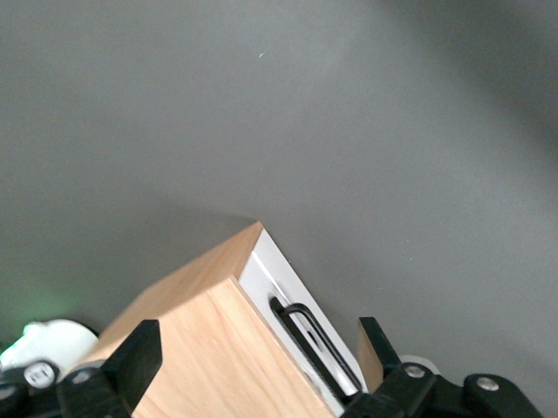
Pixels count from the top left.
Which one is less deep in the scene, the spot at pixel x=433, y=32 or the box located at x=200, y=357?
Answer: the box located at x=200, y=357
Kindly provide the distance between the box located at x=200, y=357 and the spot at pixel x=520, y=17. Use centimetres.
Answer: That's roughly 59.8 centimetres.
How far back from the lens is the spot at pixel x=520, y=17? Use centimetres.
Answer: I'd estimate 44.9 centimetres.
Camera-to-spot at pixel x=7, y=217 range? Use centimetres.
Answer: 60.1 centimetres.
hey which is further back, the spot at pixel x=429, y=112 or the spot at pixel x=10, y=219
Answer: The spot at pixel x=10, y=219 is further away.
quick q: the spot at pixel x=333, y=186 under 30 centimetres from the cam?
Answer: nope
Would you say the spot at pixel x=537, y=384 lies more than 40 centimetres from where the camera is?
Answer: yep
